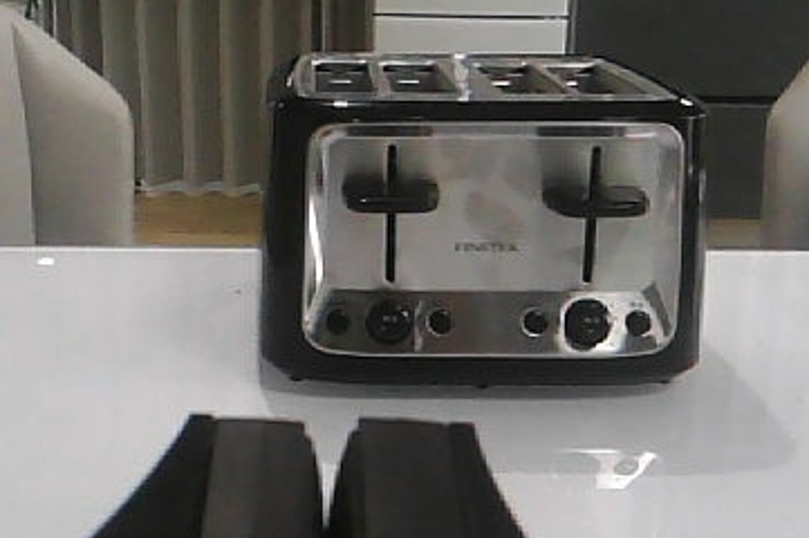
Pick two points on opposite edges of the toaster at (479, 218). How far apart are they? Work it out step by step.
True span ≈ 24.9 cm
Edges: (265, 214), (702, 224)
Span in the image = √((702 - 265)² + (224 - 214)²) = 437 px
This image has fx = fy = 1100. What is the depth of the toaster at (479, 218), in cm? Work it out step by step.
Distance = focal length × true span / span in the image = 1100 × 24.9 / 437 = 62.7 cm
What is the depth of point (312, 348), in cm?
64.4
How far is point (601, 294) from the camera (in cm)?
64.1
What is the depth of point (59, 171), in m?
1.61
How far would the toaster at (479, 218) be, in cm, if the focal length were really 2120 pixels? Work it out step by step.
Distance = focal length × true span / span in the image = 2120 × 24.9 / 437 = 120.8 cm
